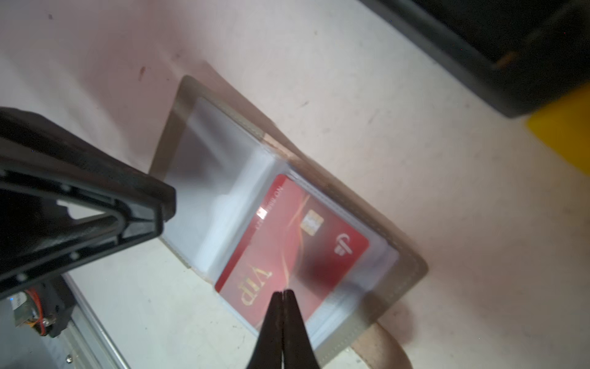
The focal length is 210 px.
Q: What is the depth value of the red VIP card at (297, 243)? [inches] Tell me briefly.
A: Roughly 4 inches.
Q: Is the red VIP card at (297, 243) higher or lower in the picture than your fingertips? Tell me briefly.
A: The red VIP card at (297, 243) is higher in the picture.
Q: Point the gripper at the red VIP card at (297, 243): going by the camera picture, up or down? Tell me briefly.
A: Looks like up.
